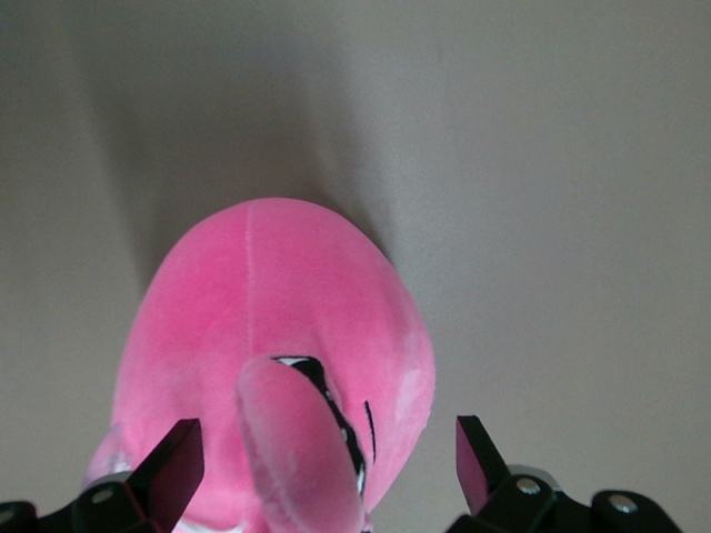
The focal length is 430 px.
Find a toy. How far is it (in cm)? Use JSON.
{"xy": [280, 333], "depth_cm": 17.2}
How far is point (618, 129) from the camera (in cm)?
26.8
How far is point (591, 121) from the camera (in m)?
0.266
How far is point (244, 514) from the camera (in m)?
0.147
